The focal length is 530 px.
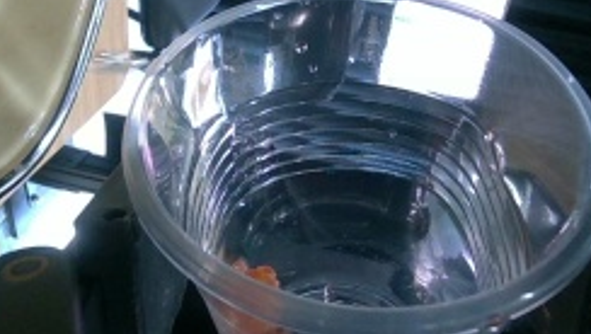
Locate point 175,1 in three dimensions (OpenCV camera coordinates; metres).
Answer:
(-0.221, -0.306, 0.953)

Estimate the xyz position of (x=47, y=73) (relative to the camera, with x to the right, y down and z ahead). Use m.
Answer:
(-0.061, -0.023, 0.128)

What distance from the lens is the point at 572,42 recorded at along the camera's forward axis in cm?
226.3

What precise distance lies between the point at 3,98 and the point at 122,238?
0.070 meters

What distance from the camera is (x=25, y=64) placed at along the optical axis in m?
0.126

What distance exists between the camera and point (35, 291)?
0.065 metres

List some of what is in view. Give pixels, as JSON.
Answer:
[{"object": "clear plastic cup", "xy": [366, 206]}]

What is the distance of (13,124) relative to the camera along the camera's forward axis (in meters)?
0.120

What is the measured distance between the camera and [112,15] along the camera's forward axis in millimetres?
408

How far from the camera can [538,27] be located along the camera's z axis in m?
2.245

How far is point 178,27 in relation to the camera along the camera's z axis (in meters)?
0.994

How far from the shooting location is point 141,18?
0.927m
